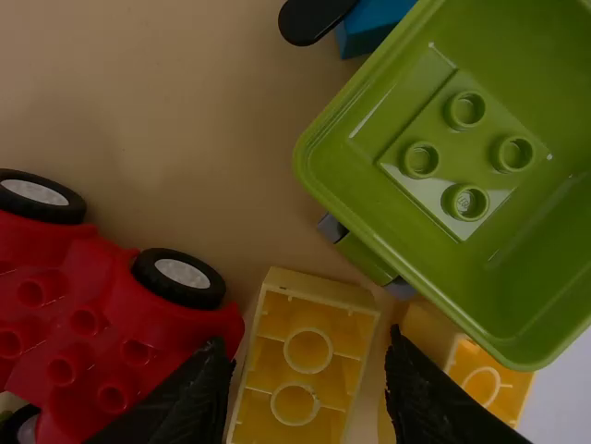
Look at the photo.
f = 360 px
1. The red car at (x=102, y=318) — depth (mm)? Roughly is fine. Just the number.
92
2. left or right to line up w/ the red car at (x=102, y=318)?
left
